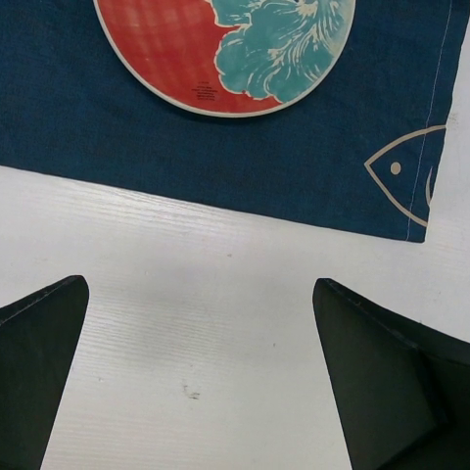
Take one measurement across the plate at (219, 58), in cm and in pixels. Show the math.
Real span: about 17.7 cm
Edge pixels: (120, 58), (337, 58)
Span in the image = 337 - 120 = 217 px
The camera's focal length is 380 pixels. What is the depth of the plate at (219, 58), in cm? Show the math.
Distance = focal length * real span / span in the image = 380 * 17.7 / 217 = 31.0 cm
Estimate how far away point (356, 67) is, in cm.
34.4
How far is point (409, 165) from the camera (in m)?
0.36
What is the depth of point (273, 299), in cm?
34.6
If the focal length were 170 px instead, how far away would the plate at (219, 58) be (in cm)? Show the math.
Distance = focal length * real span / span in the image = 170 * 17.7 / 217 = 13.9 cm
